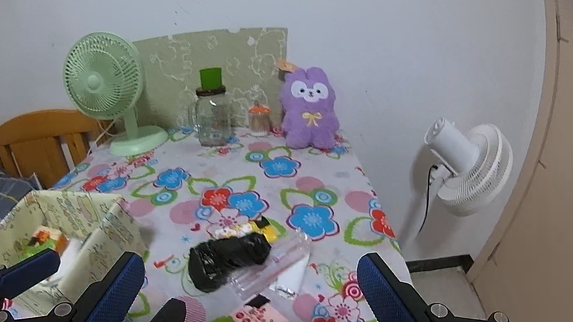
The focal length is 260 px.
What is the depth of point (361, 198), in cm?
42.1
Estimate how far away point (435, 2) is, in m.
0.457
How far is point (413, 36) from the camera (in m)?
0.532
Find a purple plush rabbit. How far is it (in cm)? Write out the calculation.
Location: (306, 95)
Edge pixels: (284, 110), (333, 107)
Size in the image = sqrt((333 - 284)**2 + (110 - 107)**2) = 49 px
Actual size ~ 11.8 cm
Depth = focal length * actual size / size in the image = 260 * 11.8 / 49 = 62.6 cm
